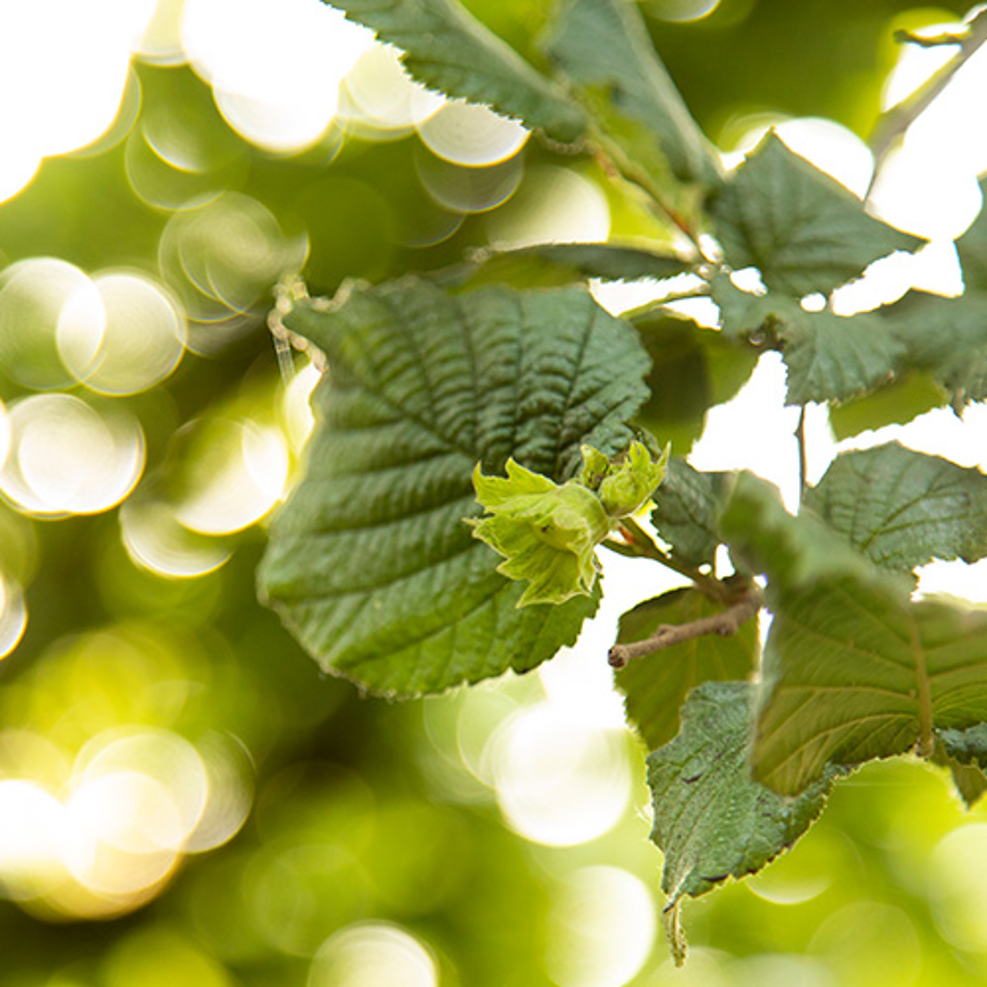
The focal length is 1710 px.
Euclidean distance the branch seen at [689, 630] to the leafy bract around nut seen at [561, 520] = 6 cm
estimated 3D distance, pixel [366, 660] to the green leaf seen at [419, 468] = 4 cm
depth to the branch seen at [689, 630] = 38 cm
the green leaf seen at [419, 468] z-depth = 39 cm
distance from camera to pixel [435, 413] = 39 cm
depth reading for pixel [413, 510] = 38 cm
